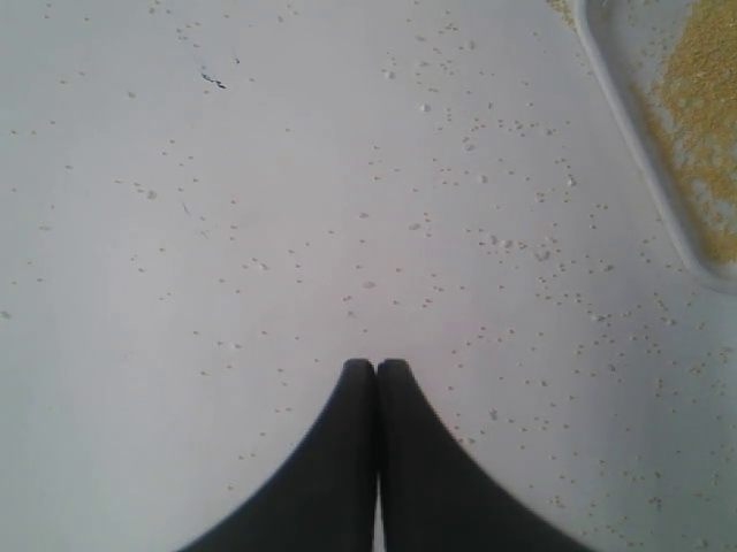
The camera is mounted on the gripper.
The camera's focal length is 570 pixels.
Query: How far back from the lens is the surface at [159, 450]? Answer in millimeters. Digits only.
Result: 287
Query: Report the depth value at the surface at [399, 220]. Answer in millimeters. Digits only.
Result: 306
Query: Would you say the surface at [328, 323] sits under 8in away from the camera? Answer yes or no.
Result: No.
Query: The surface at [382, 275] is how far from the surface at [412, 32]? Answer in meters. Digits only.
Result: 0.136
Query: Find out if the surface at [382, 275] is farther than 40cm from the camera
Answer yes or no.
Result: No.
